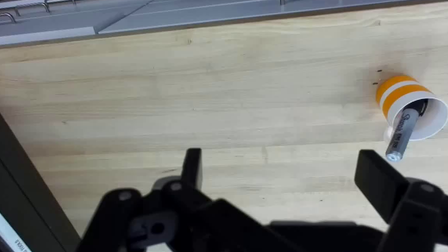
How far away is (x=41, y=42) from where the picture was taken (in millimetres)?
499

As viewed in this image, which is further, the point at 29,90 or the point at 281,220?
the point at 281,220

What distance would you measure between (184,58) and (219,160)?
22.1 centimetres

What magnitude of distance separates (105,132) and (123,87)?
0.115m

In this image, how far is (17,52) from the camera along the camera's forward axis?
0.504 meters

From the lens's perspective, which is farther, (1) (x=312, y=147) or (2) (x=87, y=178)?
(2) (x=87, y=178)

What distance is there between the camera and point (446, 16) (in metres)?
0.403

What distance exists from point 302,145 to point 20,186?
58.2cm

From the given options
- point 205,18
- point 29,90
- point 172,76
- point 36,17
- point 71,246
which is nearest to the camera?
point 205,18

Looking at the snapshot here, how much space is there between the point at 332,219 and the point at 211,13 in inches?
20.06

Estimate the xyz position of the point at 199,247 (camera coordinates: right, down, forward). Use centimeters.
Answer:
(-0.8, 4.1, 9.6)

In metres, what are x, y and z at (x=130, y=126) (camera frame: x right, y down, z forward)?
(-0.183, 0.001, 0.564)

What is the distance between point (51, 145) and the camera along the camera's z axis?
23.99 inches

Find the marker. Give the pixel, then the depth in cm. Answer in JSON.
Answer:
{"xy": [402, 134], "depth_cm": 39.6}

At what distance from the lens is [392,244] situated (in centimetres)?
7.6

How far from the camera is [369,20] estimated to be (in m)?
0.417

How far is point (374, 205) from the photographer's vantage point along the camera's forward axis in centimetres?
14.1

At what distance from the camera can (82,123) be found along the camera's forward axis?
57.1cm
